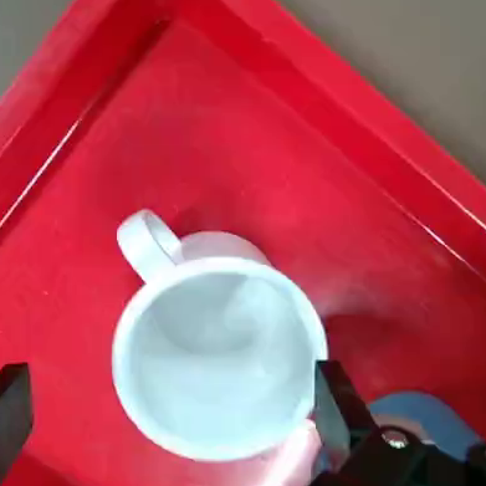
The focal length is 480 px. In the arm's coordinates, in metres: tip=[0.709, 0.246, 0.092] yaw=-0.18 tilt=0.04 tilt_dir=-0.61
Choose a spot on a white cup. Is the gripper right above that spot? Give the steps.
White cup: pixel (219, 341)
Where the gripper would land: (179, 297)
Offset right in the picture ≈ 0.018 m
Offset up in the picture ≈ -0.020 m
Picture right, in the arm's axes = (cos(yaw), sin(yaw)) = (cos(-0.18), sin(-0.18)) = (0.984, -0.179)
Picture up, in the arm's axes = (-sin(yaw), cos(yaw)) = (0.179, 0.984)
Move = offset right * picture right + offset up * picture up = 0.018 * (0.984, -0.179) + (-0.020) * (0.179, 0.984) = (0.014, -0.023) m
Goal = tip + move = (0.709, 0.246) + (0.014, -0.023) = (0.723, 0.223) m
Distance to move = sqrt(0.014^2 + (-0.023)^2) = 0.027 m
Lined up (within 0.02 m)? 0.027 >= 0.02, so no
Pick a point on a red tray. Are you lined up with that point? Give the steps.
Red tray: pixel (174, 96)
Where the gripper would land: (179, 297)
Offset right in the picture ≈ 0.000 m
Offset up in the picture ≈ 0.091 m
Picture right, in the arm's axes = (cos(yaw), sin(yaw)) = (cos(-0.18), sin(-0.18)) = (0.984, -0.179)
Picture up, in the arm's axes = (-sin(yaw), cos(yaw)) = (0.179, 0.984)
Move = offset right * picture right + offset up * picture up = 0.000 * (0.984, -0.179) + 0.091 * (0.179, 0.984) = (0.016, 0.090) m
Goal = tip + move = (0.709, 0.246) + (0.016, 0.090) = (0.725, 0.336) m
Distance to move = sqrt(0.016^2 + 0.090^2) = 0.091 m
Lined up (within 0.02 m)? 0.091 >= 0.02, so no
